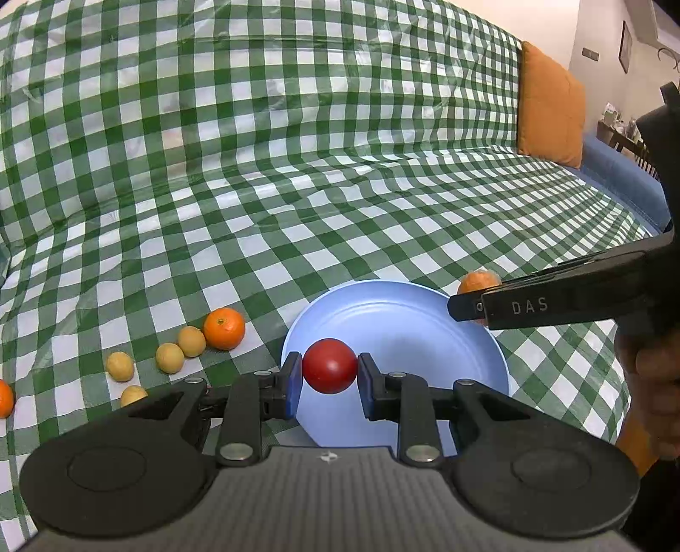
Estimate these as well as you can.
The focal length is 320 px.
depth from camera for the orange cushion located at 551,106
(Unit: metres) -> 0.793m.
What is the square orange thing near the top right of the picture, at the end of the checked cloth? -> It is a cushion.
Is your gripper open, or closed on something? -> My gripper is closed on a round red object.
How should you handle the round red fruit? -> Gently, without squeezing hard.
What depth does the camera see the red fruit located at 330,372 at? (Unit: metres) -> 0.139m.
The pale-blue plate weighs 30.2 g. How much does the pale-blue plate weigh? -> The pale-blue plate weighs 30.2 g.
